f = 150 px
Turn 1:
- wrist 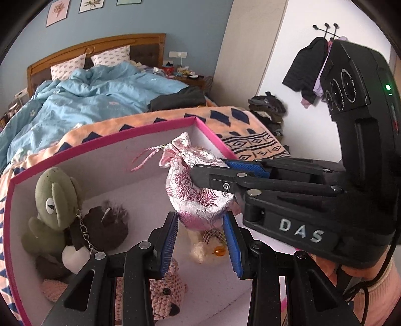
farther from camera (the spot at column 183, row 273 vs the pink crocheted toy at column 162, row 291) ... the spot at column 183, row 273
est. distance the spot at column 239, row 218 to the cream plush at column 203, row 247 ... 7 cm
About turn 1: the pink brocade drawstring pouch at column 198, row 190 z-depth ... 12 cm
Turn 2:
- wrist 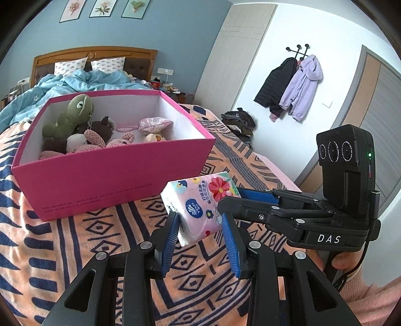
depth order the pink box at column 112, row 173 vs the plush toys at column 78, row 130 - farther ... the plush toys
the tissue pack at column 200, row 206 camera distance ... 13 cm
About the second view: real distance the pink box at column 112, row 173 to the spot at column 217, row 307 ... 22 cm
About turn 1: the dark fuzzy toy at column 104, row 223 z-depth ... 14 cm
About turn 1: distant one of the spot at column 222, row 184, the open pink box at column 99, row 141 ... the open pink box at column 99, row 141
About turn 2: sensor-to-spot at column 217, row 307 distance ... 15 cm
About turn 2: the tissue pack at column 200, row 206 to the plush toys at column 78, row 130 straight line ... 28 cm
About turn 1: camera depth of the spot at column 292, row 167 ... 11 cm
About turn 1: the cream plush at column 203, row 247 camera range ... 15 cm
